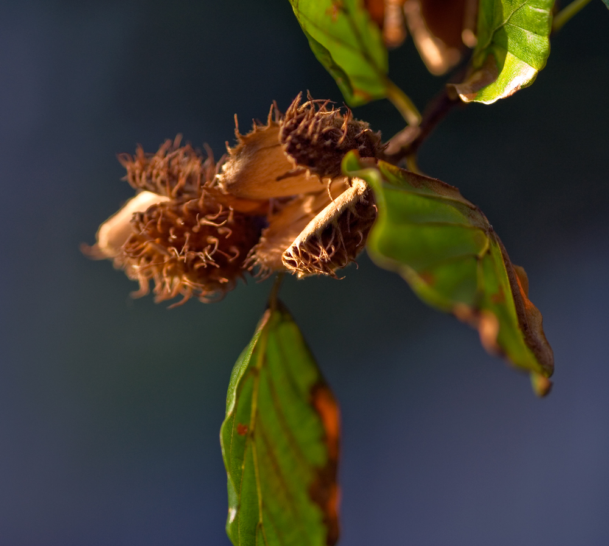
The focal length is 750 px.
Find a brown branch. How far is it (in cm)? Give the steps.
Pixel: (427, 124)
Endpoints: (389, 162), (468, 64)
Apparent span = sqrt((468 - 389)**2 + (162 - 64)**2) = 126 px
Actual span ~ 1.9 cm
Distance from the camera = focal length * actual span / apparent span = 750 * 1.9 / 126 = 11.3 cm
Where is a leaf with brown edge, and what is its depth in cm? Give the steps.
Pixel: (454, 263)
Endpoints: (354, 152), (551, 373)
Apparent span = sqrt((551 - 354)**2 + (373 - 152)**2) = 296 px
Actual span ~ 3.1 cm
Distance from the camera = focal length * actual span / apparent span = 750 * 3.1 / 296 = 7.9 cm
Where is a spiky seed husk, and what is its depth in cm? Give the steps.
Pixel: (295, 150)
Endpoints: (218, 178), (368, 125)
Apparent span = sqrt((368 - 218)**2 + (178 - 125)**2) = 159 px
Actual span ~ 2.1 cm
Distance from the camera = focal length * actual span / apparent span = 750 * 2.1 / 159 = 9.9 cm
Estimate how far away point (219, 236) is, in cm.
10.7
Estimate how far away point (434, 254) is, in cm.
7.6
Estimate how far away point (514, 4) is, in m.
0.096
